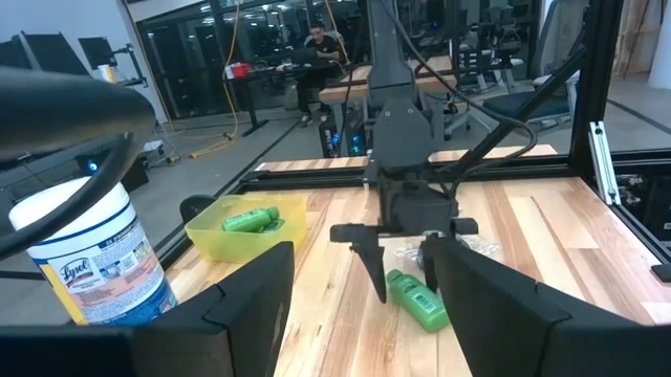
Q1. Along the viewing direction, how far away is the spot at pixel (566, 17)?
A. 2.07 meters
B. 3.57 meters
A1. A

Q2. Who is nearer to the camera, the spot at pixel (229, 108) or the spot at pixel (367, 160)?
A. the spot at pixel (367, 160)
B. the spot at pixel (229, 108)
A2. A

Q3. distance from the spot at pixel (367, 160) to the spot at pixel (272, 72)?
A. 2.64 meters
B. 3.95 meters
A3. B

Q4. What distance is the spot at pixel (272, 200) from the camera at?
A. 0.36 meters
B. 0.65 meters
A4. B

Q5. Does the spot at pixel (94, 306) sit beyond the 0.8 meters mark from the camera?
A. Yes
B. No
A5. B

